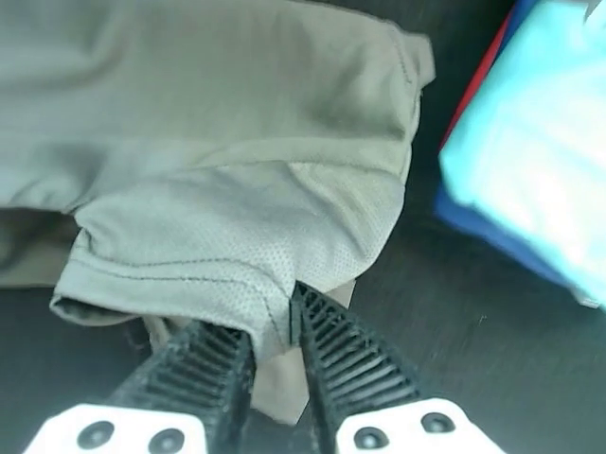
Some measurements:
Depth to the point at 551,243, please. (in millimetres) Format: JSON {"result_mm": 193}
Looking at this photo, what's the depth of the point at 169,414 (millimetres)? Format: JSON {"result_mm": 76}
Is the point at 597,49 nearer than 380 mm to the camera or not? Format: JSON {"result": true}
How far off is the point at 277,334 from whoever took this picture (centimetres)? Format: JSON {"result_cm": 11.8}
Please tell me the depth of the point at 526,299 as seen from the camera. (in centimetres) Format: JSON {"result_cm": 28.1}
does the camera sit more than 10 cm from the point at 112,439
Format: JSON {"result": false}
